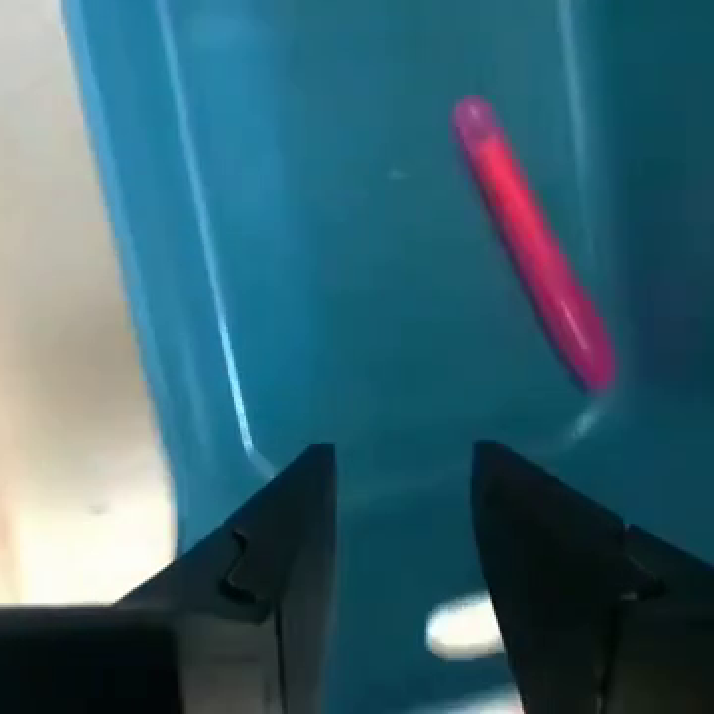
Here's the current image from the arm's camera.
Give the fingertip-relative position of the pink marker located at (536, 246), gripper frame. -> right: 4.2 centimetres; up: 2.2 centimetres; forward: 8.5 centimetres
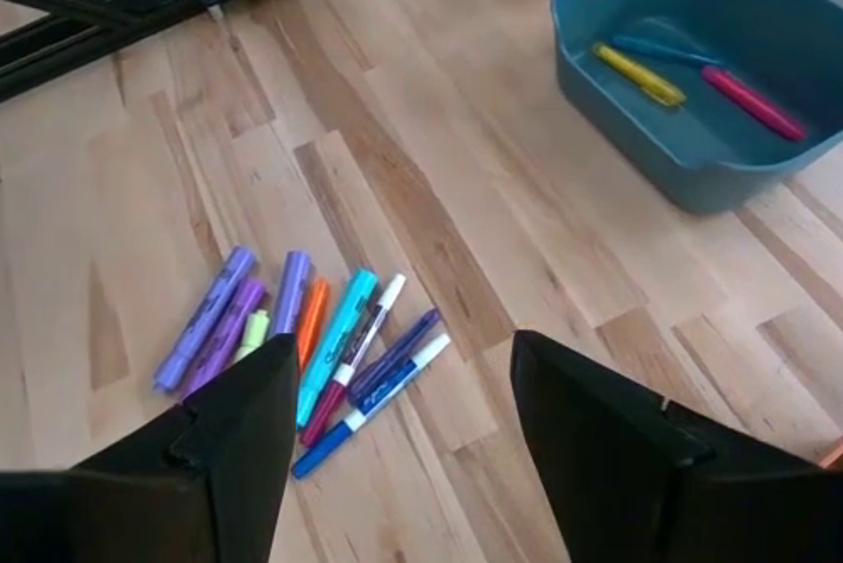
Give the fingertip-relative position of the yellow marker located at (641, 71), gripper frame. -> right: 21.7 centimetres; up: 4.3 centimetres; forward: 37.2 centimetres
